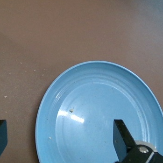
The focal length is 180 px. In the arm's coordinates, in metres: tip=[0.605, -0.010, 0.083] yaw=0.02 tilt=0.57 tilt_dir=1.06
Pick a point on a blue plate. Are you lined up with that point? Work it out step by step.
Blue plate: pixel (103, 114)
Spot straight below the gripper: (46, 125)
Error right in the picture ≈ 0.090 m
Error up in the picture ≈ 0.016 m
Picture right, in the arm's axes = (cos(yaw), sin(yaw)) = (cos(0.02), sin(0.02)) = (1.000, 0.020)
Picture up, in the arm's axes = (-sin(yaw), cos(yaw)) = (-0.020, 1.000)
Move = error right × picture right + error up × picture up = 0.090 × (1.000, 0.020) + 0.016 × (-0.020, 1.000) = (0.090, 0.018) m
Goal = tip + move = (0.605, -0.010) + (0.090, 0.018) = (0.695, 0.008) m
Distance to move = √(0.090² + 0.018²) = 0.092 m
Lined up (within 0.02 m)? 0.092 ≥ 0.02, so no
